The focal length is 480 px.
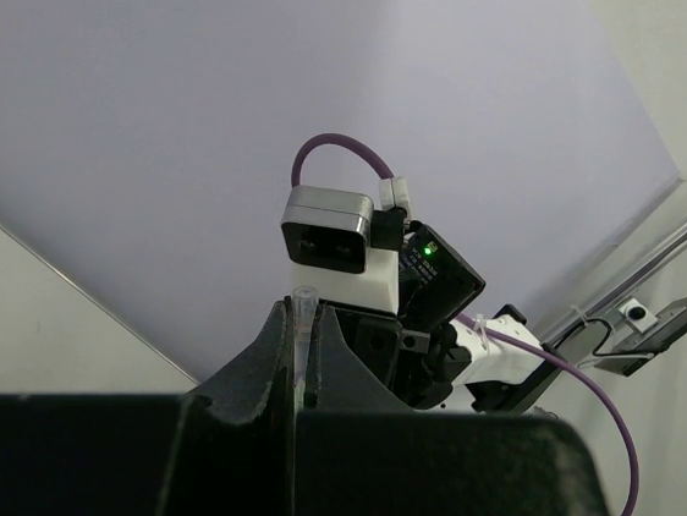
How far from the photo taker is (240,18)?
67.6cm

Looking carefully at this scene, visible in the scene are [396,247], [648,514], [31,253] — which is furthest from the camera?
[648,514]

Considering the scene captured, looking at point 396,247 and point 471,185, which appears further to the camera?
point 471,185

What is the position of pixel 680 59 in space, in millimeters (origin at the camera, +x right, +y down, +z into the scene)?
(558, -329, 801)

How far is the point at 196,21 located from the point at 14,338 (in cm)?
48.1

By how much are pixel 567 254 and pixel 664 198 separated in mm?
200

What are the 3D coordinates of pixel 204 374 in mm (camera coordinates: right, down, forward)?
(-247, 208, 844)

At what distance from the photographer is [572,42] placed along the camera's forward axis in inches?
29.95

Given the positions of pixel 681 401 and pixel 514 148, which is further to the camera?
pixel 681 401

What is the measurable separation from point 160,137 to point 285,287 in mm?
311

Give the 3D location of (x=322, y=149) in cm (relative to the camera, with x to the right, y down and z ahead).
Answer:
(-3.4, -16.9, 74.9)

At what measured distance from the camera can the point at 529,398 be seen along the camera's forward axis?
56.0 cm

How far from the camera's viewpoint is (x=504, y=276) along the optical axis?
0.876m

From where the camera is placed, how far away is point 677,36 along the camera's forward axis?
0.789 metres

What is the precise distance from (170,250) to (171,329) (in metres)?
0.142

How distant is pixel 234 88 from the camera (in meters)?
0.704

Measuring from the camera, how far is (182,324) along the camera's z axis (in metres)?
0.809

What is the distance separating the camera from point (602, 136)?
81.9 centimetres

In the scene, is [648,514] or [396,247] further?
[648,514]

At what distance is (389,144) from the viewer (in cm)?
76.7

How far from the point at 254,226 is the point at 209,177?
4.12 inches

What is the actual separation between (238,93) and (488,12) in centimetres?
39.7

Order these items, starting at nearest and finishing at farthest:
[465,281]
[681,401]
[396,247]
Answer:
1. [396,247]
2. [465,281]
3. [681,401]
